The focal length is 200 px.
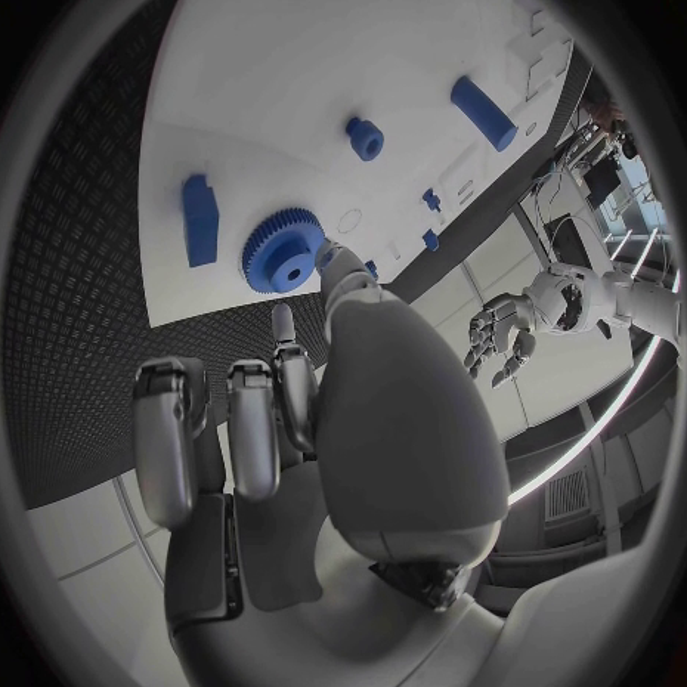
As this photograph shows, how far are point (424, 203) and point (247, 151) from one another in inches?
7.98

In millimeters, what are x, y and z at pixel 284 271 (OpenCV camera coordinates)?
(-39, -38, 126)

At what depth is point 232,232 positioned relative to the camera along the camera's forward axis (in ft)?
0.322

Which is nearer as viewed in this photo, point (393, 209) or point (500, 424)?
point (393, 209)

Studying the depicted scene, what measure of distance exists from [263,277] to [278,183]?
5.5cm

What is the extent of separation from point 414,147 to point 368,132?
2.88 inches

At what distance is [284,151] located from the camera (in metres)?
0.074

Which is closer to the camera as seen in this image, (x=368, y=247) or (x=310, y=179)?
(x=310, y=179)

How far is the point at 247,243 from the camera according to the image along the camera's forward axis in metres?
0.112

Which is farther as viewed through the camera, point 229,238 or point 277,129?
point 229,238

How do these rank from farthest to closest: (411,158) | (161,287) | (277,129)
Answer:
1. (411,158)
2. (161,287)
3. (277,129)

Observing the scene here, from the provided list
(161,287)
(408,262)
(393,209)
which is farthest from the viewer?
(408,262)

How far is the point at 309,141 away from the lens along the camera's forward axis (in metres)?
0.076

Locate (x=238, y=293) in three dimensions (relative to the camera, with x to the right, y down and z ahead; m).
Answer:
(-0.087, -0.034, 0.150)

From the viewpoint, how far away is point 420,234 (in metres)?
0.280

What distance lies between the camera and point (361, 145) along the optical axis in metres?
0.074

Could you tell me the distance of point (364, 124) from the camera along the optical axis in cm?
6.9

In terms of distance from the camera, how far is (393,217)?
0.194 meters

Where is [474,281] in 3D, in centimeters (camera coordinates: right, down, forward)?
(96.2, -36.2, 125.6)

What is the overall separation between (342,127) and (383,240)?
15.5cm

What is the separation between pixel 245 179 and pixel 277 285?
6.3 centimetres

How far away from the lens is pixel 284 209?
0.357 feet
